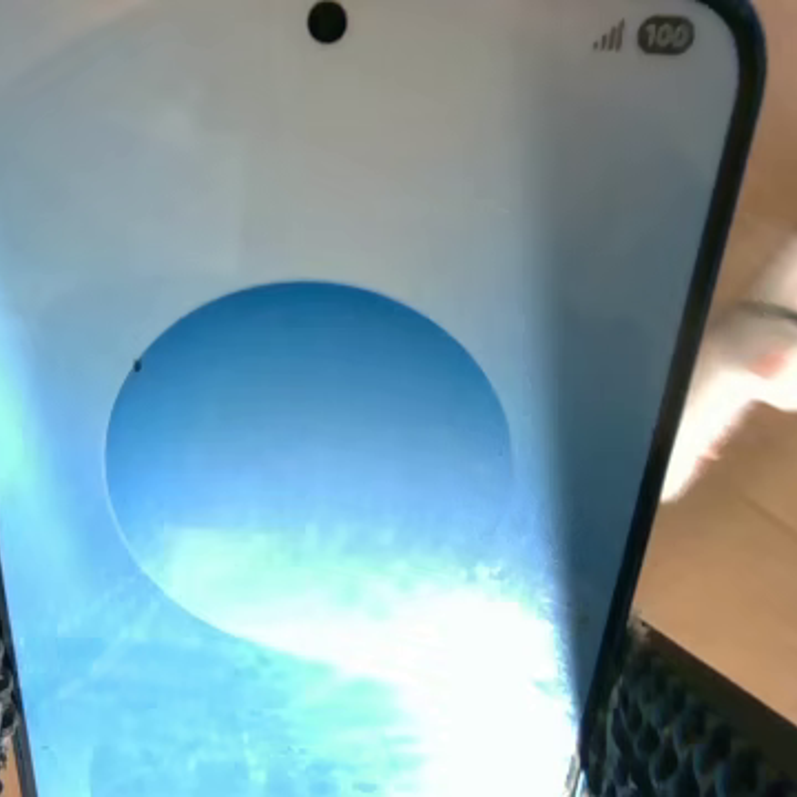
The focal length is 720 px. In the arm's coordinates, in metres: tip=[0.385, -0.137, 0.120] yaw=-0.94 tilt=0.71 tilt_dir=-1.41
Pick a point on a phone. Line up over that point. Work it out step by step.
Phone: pixel (328, 224)
Spot straight below the gripper: (303, 653)
Error right in the picture ≈ 0.012 m
Error up in the picture ≈ 0.054 m
Picture right, in the arm's axes = (cos(yaw), sin(yaw)) = (cos(-0.94), sin(-0.94)) = (0.590, -0.808)
Picture up, in the arm's axes = (-sin(yaw), cos(yaw)) = (0.808, 0.590)
Move = error right × picture right + error up × picture up = 0.012 × (0.590, -0.808) + 0.054 × (0.808, 0.590) = (0.051, 0.022) m
Goal = tip + move = (0.385, -0.137) + (0.051, 0.022) = (0.436, -0.115) m
Distance to move = √(0.051² + 0.022²) = 0.056 m
Lined up before moving (within 0.02 m)? 0.056 ≥ 0.02, so no
